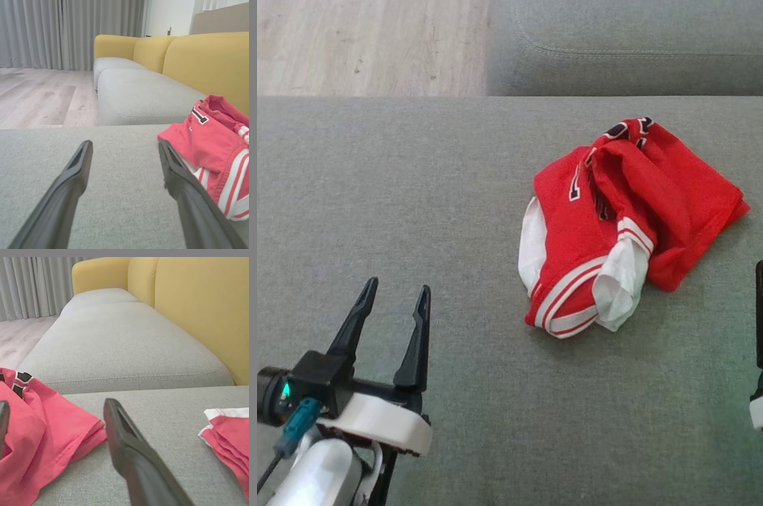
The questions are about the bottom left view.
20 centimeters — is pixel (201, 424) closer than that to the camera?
no
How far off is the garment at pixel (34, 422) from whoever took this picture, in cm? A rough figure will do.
About 23 centimeters.
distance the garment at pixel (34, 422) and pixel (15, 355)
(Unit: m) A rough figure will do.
About 1.81 meters.
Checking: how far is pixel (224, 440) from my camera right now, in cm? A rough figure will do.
Around 26 centimeters.
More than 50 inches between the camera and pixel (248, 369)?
no
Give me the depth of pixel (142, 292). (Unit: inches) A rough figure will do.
It's 70 inches away.
